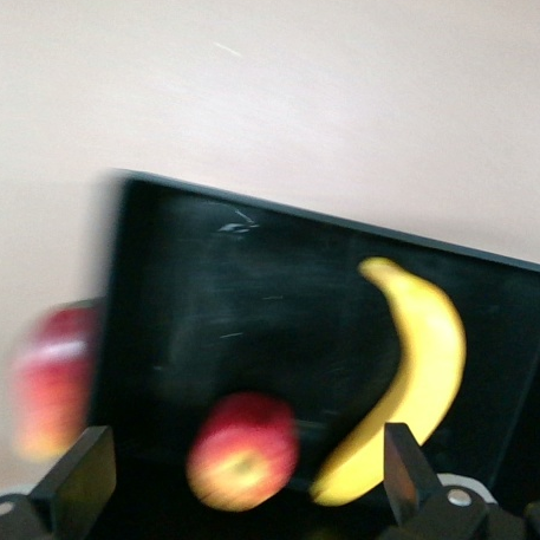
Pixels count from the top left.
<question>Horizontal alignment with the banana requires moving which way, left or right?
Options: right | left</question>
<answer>right</answer>
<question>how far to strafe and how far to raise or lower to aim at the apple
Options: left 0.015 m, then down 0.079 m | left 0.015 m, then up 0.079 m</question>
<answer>left 0.015 m, then down 0.079 m</answer>
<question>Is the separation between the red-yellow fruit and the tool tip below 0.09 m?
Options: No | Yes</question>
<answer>No</answer>
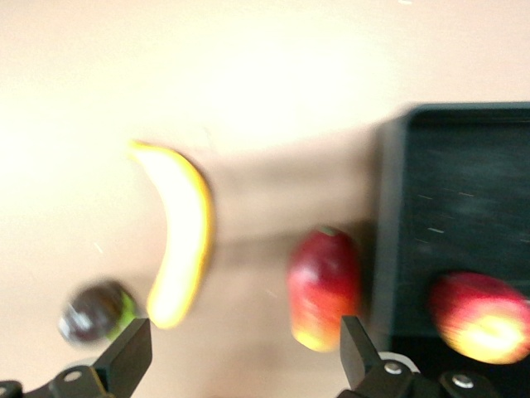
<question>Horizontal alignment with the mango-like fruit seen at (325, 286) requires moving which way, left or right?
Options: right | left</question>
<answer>right</answer>
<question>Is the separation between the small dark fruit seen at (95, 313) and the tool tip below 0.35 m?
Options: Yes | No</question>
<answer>Yes</answer>
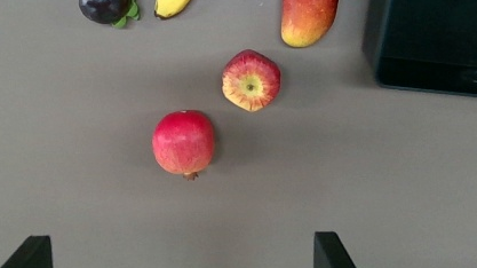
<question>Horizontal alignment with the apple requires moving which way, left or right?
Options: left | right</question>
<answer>right</answer>
